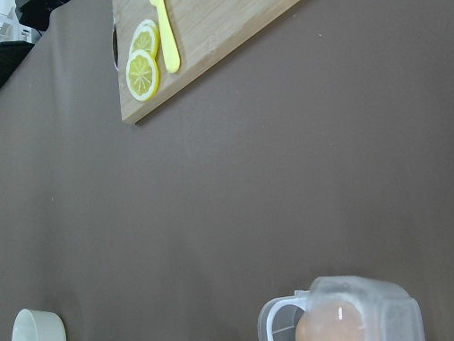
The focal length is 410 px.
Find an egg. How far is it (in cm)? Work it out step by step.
Position in the image: (331, 336)
Edges: (300, 333), (364, 333)
Size in pixels = 364 - 300 = 64 px
Actual size ≈ 4.1 cm
Distance = focal length * actual size / size in pixels = 410 * 4.1 / 64 = 26.3 cm
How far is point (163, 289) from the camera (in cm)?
47.9
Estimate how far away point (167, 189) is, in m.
0.487
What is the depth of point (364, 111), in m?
0.316
